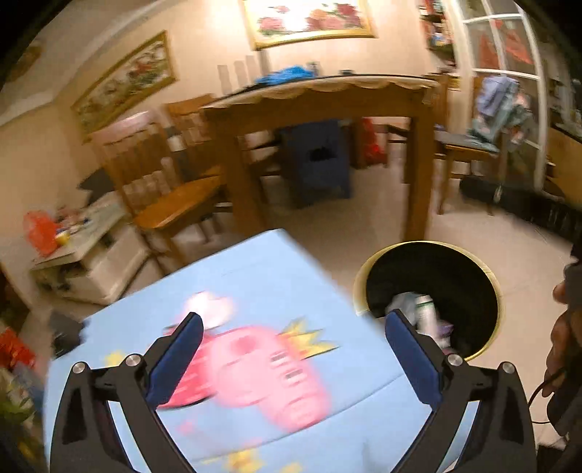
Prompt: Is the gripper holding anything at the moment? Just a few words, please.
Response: No, nothing

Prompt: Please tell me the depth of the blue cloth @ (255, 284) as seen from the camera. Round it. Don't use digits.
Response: thirteen inches

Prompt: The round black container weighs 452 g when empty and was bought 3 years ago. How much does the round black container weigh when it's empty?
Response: The round black container weighs 452 g when empty.

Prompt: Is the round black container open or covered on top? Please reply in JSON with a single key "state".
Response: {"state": "open"}

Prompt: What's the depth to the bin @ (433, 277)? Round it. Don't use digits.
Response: fifteen inches

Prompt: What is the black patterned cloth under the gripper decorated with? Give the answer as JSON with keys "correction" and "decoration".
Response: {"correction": "the cloth is light blue, not black", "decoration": "pink and yellow shapes"}

